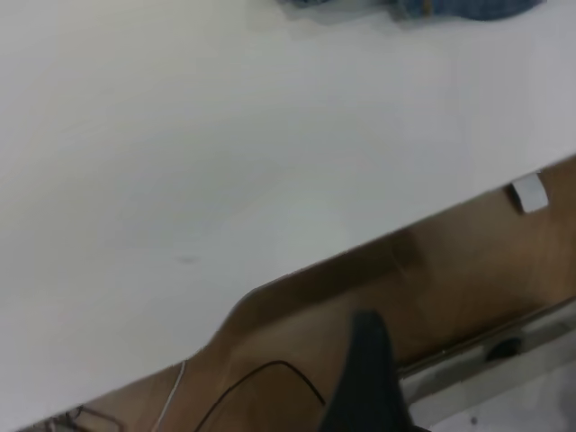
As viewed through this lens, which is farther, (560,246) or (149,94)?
(560,246)

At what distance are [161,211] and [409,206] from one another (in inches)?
7.12

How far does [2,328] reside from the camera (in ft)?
1.308

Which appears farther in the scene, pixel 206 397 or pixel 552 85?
pixel 206 397

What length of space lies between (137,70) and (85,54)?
1.84 inches

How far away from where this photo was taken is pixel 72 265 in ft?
1.328

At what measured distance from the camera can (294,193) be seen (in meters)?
0.401

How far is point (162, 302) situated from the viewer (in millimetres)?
391

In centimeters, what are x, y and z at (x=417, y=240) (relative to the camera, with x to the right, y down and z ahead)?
(24.3, 3.7, 108.9)

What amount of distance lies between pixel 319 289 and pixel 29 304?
0.734m

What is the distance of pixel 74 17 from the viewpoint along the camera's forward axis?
459 millimetres

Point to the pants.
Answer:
[423,8]

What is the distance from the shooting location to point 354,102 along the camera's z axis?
1.351 ft

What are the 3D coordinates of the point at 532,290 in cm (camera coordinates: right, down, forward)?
(45.4, 13.0, 106.0)

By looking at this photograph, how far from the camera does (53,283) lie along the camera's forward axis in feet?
1.323

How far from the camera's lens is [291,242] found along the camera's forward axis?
39.3 cm

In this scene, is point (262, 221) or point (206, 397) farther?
point (206, 397)

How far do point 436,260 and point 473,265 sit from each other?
0.072m
